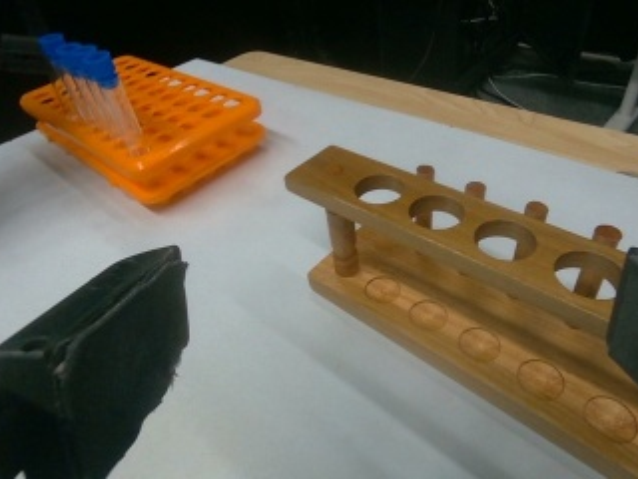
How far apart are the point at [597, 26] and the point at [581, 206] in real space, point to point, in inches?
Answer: Approx. 77.5 inches
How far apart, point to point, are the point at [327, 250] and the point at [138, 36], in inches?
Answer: Approx. 45.1 inches
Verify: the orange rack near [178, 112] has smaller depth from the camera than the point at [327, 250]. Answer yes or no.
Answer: No
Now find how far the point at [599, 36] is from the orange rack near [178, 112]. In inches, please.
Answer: Approx. 80.6 inches
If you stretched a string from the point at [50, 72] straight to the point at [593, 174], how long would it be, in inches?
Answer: Approx. 16.5 inches
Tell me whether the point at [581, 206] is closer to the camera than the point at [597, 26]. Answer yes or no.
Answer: Yes
